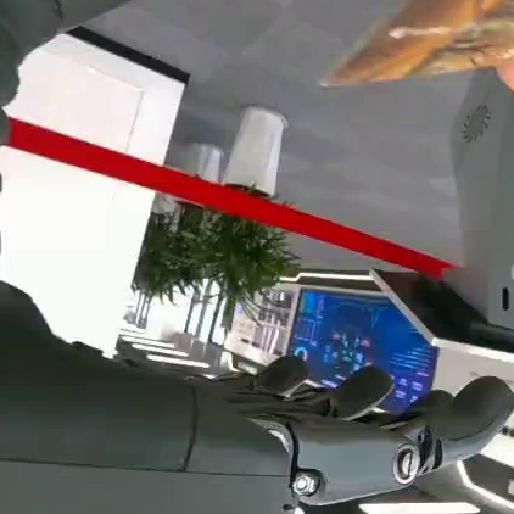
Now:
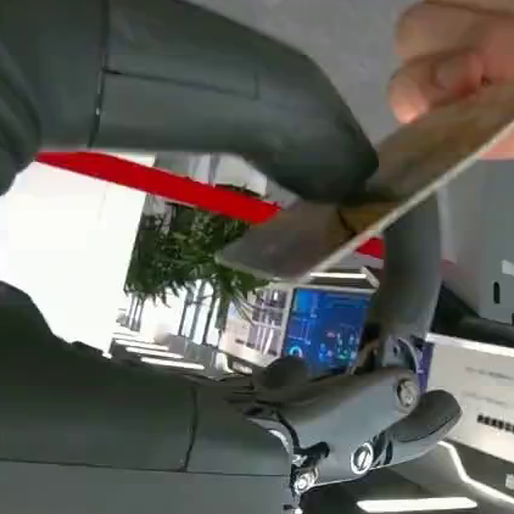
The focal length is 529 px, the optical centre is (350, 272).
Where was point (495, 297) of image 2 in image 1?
[503, 303]
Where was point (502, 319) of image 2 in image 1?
[510, 326]
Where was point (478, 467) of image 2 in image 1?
[481, 472]
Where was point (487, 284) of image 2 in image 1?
[496, 289]
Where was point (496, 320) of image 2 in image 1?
[504, 327]
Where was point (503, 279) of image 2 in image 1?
[512, 285]
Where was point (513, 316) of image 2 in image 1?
out of view
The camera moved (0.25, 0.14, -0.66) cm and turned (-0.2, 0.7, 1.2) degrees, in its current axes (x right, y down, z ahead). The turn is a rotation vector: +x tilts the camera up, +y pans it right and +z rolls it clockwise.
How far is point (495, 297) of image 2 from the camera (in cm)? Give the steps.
Same point in image 1: (503, 303)
Lens distortion: small
Without the rotation = (503, 303) rotated by (0.2, -0.7, -1.2) degrees = (497, 298)
Parallax in x = 497 - 495 = 2 px, too small to triangulate
Depth by eye ≈ 113.0 cm
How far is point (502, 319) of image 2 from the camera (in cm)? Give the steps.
Same point in image 1: (510, 326)
Lens distortion: small
Without the rotation = (510, 326) rotated by (0.2, -0.7, -1.2) degrees = (504, 321)
Parallax in x = 504 - 502 = 2 px, too small to triangulate
Depth by eye ≈ 112.7 cm
